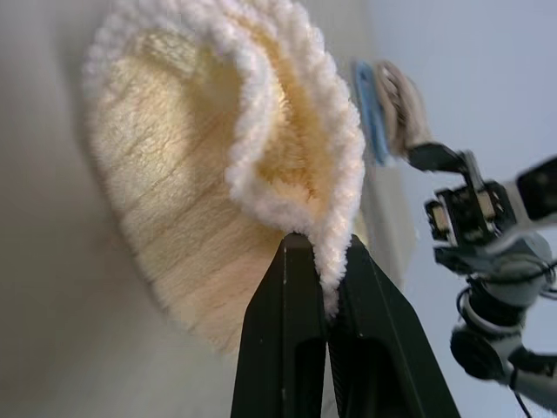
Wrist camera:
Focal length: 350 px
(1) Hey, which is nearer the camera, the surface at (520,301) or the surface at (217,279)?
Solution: The surface at (217,279)
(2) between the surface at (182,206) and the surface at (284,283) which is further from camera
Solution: The surface at (182,206)
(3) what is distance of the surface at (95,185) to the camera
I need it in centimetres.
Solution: ~11.9 cm
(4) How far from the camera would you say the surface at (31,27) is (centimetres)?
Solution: ~10.9 cm
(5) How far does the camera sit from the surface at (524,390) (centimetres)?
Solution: ~37.4 cm
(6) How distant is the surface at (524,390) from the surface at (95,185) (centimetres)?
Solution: ~47.2 cm
